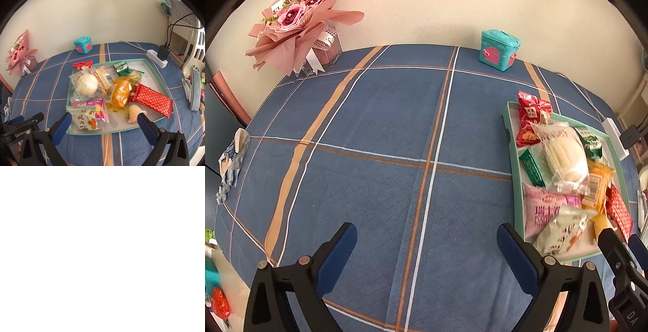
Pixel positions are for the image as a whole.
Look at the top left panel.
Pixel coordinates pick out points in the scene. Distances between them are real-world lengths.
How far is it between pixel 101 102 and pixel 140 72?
0.170 m

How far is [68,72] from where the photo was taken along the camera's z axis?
0.321m

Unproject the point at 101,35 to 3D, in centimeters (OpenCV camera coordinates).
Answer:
(-1.3, -33.9, 40.7)

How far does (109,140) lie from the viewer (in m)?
0.164

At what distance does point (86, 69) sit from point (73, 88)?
0.084m

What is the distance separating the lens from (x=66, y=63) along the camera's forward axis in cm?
36.3

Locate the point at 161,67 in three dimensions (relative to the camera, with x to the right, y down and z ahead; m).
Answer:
(0.260, -0.102, 0.281)

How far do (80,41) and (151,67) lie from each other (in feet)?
1.139

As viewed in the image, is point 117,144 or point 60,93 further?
point 60,93

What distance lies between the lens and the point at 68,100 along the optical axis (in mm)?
210

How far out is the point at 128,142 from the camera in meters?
0.154

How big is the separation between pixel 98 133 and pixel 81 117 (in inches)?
2.06

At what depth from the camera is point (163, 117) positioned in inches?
5.72

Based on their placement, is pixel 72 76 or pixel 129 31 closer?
pixel 72 76

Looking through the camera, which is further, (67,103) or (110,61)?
(110,61)

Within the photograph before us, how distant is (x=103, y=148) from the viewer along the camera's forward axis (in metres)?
0.153

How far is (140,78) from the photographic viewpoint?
225mm
